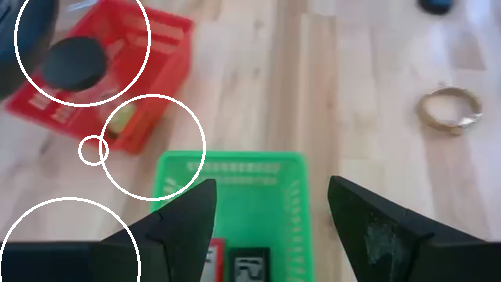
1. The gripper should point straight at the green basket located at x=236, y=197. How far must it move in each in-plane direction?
left: 2.6 centimeters, down: 7.3 centimeters
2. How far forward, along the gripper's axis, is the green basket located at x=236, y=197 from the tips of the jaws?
11.0 centimeters
